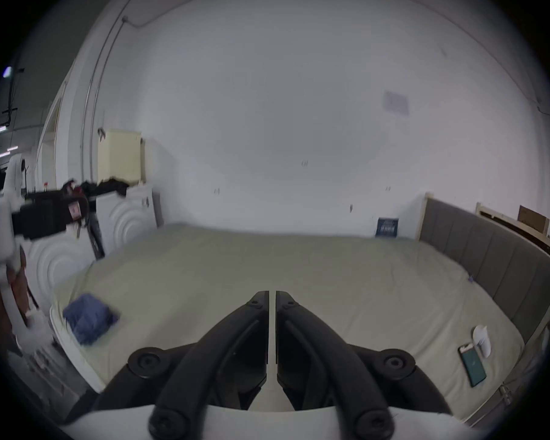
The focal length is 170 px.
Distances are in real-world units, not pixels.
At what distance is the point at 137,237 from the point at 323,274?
133.0cm

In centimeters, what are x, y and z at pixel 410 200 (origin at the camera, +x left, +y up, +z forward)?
(-101.7, 14.0, 102.6)

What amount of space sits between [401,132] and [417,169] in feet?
0.957

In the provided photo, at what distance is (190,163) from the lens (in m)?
1.219

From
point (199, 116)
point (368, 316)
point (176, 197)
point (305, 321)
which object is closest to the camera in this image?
point (305, 321)

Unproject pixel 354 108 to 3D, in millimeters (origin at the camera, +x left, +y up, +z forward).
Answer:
(-540, 754, 924)

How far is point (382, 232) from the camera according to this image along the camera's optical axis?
3.674 feet

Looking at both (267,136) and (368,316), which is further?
(267,136)

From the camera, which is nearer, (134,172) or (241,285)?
(241,285)

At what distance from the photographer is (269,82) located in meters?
0.958

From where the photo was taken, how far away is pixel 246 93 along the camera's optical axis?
1.003 metres

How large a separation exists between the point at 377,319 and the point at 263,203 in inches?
38.85

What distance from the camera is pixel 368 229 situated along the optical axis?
113.9 centimetres

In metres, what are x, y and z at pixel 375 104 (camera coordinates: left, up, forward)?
(-0.695, 0.795, 0.886)

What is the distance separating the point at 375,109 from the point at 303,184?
0.759m

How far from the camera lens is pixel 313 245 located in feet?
3.164

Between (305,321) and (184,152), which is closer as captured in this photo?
(305,321)

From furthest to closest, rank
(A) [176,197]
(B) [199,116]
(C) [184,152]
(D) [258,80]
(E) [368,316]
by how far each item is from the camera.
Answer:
(A) [176,197]
(C) [184,152]
(B) [199,116]
(D) [258,80]
(E) [368,316]

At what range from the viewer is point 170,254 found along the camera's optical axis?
0.802m

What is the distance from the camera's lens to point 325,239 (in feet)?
3.464

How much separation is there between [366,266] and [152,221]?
5.182 feet

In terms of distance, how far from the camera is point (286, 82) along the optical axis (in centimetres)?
94.2

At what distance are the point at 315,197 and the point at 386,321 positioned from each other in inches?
34.46
